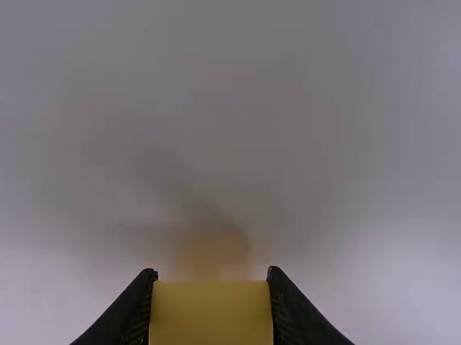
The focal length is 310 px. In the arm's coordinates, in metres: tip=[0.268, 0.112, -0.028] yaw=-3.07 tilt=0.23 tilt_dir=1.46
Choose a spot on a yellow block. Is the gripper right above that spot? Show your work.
Yellow block: pixel (212, 320)
Going straight down, the gripper lands at: (210, 285)
Offset right in the picture ~ 0.001 m
Offset up in the picture ~ 0.006 m, after correcting for the viewing angle (in raw pixels, the point is below the landing spot)
Picture right, in the arm's axes = (cos(yaw), sin(yaw)) = (cos(-3.07), sin(-3.07)) = (-0.997, -0.072)
Picture up, in the arm's axes = (-sin(yaw), cos(yaw)) = (0.072, -0.997)
Move = offset right * picture right + offset up * picture up = 0.001 * (-0.997, -0.072) + 0.006 * (0.072, -0.997) = (-0.001, -0.006) m
Target = tip + move = (0.268, 0.112) + (-0.001, -0.006) = (0.267, 0.106) m
Length of the move = sqrt((-0.001)**2 + (-0.006)**2) = 0.006 m
Lined up (within 0.02 m)? 0.006 < 0.02, so yes
